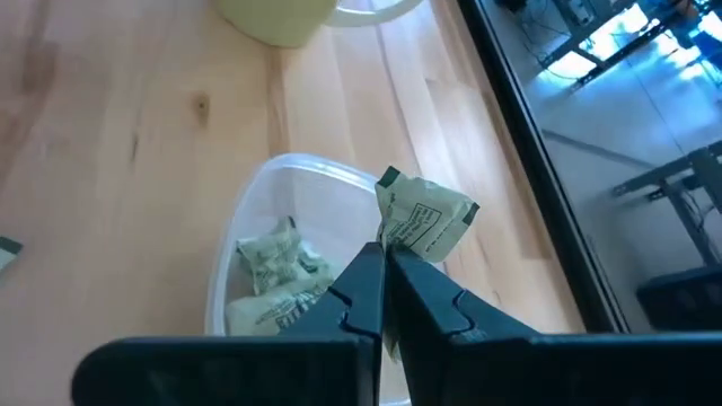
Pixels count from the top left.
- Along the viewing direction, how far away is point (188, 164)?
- 17.3 centimeters
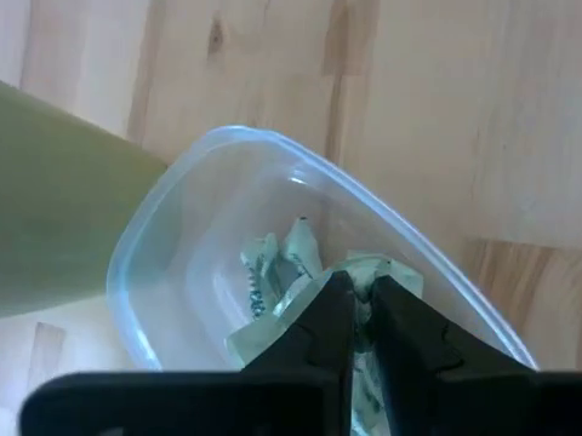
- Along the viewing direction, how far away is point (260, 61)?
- 19.0 centimeters
